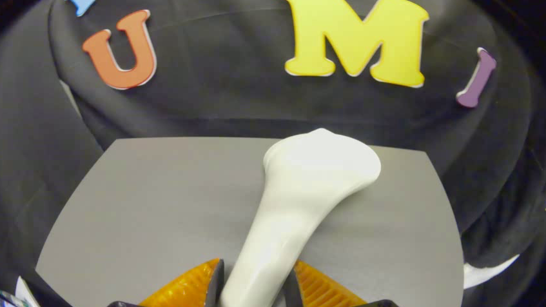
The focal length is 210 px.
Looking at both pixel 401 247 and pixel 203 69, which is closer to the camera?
pixel 401 247

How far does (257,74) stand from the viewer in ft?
1.622

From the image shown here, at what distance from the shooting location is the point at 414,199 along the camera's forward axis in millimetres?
175

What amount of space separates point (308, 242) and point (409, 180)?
14.3cm

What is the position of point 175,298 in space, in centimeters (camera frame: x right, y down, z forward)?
(-4.7, 8.0, 6.9)

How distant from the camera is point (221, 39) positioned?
420 millimetres

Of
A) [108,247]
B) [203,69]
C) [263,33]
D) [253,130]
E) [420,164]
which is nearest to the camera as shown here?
[108,247]

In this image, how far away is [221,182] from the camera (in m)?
0.196

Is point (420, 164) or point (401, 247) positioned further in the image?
point (420, 164)

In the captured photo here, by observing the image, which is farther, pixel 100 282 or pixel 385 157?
pixel 385 157

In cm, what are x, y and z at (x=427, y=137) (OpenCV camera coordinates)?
(50.4, -8.2, 53.7)

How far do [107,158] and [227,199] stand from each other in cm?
21.1

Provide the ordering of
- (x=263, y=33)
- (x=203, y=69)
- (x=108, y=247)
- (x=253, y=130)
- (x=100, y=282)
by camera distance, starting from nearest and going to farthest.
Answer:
(x=100, y=282) → (x=108, y=247) → (x=263, y=33) → (x=203, y=69) → (x=253, y=130)

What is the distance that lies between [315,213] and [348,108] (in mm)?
476

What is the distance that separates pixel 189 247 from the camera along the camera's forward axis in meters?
0.141

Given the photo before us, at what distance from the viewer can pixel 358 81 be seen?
469 mm

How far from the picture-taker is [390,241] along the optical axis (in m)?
0.141

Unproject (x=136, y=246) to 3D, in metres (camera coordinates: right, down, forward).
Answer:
(-0.120, 0.090, 0.136)

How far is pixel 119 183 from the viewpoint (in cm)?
19.5

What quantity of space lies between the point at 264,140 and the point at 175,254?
6.65 inches

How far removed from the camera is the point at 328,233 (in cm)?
15.2

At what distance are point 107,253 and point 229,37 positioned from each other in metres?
0.520
